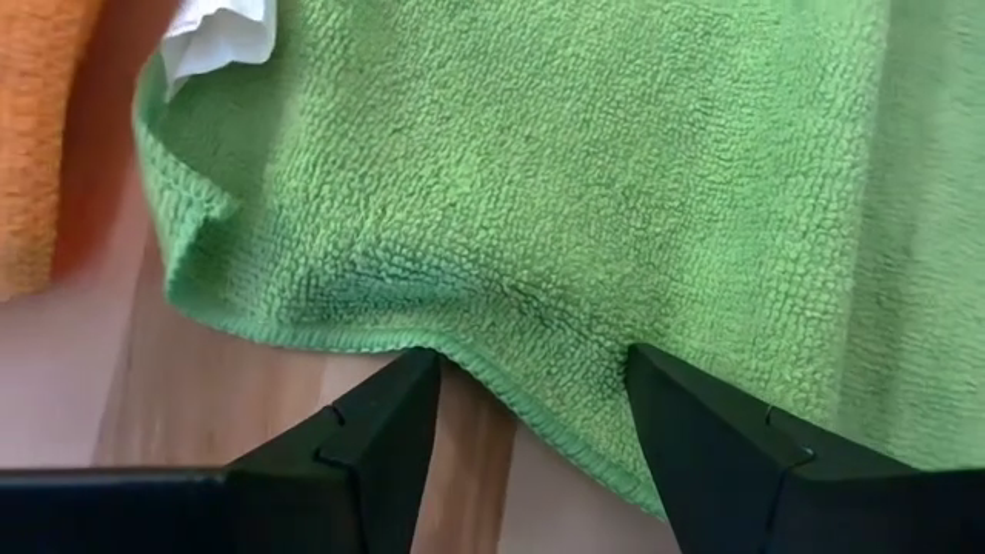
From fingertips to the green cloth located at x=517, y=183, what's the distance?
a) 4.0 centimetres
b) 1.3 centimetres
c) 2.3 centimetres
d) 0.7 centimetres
a)

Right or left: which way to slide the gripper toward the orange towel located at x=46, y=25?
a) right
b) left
b)

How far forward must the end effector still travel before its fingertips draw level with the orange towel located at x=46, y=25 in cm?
0.6 centimetres

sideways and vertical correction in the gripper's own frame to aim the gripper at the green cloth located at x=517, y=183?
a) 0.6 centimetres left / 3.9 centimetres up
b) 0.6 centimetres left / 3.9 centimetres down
a)

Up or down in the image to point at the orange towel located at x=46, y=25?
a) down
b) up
b)

